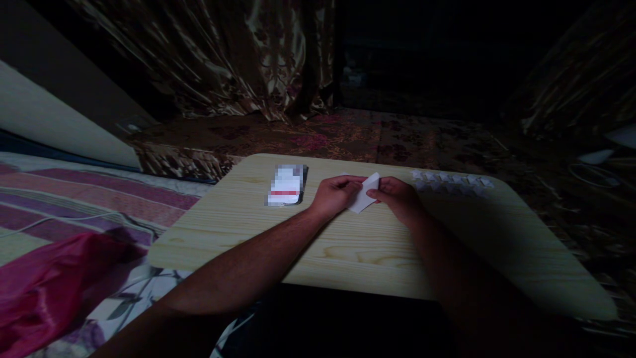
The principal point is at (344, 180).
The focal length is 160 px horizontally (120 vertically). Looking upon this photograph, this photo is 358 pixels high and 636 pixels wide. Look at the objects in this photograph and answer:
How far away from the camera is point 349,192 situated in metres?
0.278

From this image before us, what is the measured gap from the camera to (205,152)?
76.6 cm

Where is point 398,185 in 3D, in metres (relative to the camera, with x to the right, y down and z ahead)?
(0.108, 0.013, 0.316)

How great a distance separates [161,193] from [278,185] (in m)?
0.743

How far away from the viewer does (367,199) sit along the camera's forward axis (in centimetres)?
33.9

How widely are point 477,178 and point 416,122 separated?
958 millimetres

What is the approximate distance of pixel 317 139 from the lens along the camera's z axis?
3.006ft

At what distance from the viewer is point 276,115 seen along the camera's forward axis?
101.8 cm

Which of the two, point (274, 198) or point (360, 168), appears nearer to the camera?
point (274, 198)

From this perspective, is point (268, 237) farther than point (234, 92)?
No

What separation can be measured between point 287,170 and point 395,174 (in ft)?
0.990

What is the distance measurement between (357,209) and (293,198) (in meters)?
0.149

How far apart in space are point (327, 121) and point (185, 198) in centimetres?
97.1

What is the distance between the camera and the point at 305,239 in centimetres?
26.2

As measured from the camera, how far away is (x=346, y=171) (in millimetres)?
458

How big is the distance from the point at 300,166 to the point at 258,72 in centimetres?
101.9

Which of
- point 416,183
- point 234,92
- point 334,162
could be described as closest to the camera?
point 416,183

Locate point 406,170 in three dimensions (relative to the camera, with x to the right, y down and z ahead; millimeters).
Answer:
(184, -39, 470)

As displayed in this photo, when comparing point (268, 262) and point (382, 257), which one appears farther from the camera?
point (382, 257)

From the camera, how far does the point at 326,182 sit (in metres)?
0.293

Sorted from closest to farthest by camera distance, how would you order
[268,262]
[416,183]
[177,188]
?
[268,262] → [416,183] → [177,188]

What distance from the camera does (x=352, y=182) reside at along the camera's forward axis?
308 millimetres

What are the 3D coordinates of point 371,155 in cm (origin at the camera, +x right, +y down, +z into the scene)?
(14.3, -17.0, 82.8)
